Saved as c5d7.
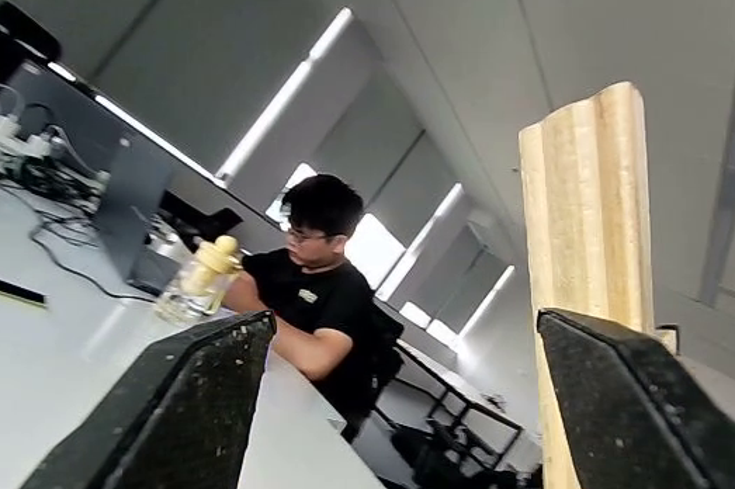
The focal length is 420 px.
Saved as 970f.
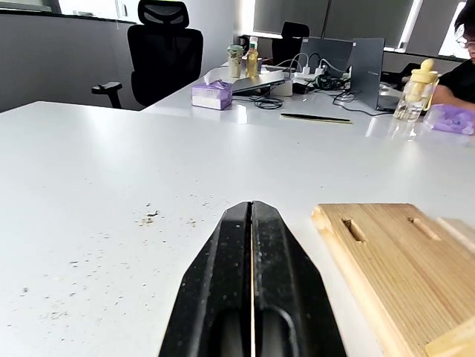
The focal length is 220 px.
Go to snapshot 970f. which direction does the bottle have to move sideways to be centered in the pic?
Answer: Left.
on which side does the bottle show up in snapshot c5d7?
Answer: Left.
